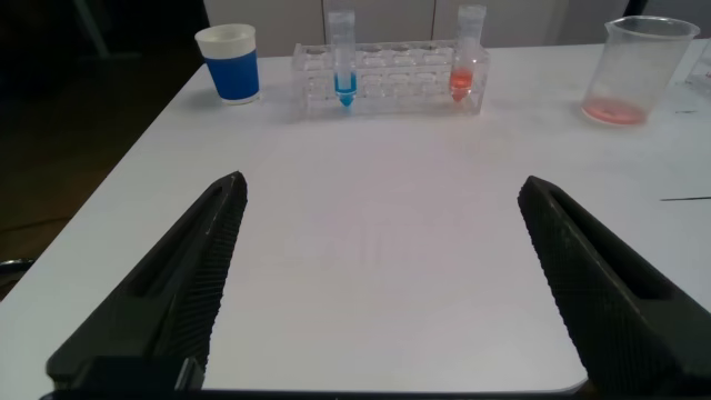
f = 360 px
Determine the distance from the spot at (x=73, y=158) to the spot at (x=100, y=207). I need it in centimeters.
approximately 189.0cm
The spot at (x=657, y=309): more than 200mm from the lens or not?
no
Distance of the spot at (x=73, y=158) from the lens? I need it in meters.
approximately 1.824m
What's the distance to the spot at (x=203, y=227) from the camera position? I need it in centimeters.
approximately 9.1cm
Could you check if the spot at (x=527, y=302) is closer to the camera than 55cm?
yes
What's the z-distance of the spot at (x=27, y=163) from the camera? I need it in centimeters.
approximately 180.7cm
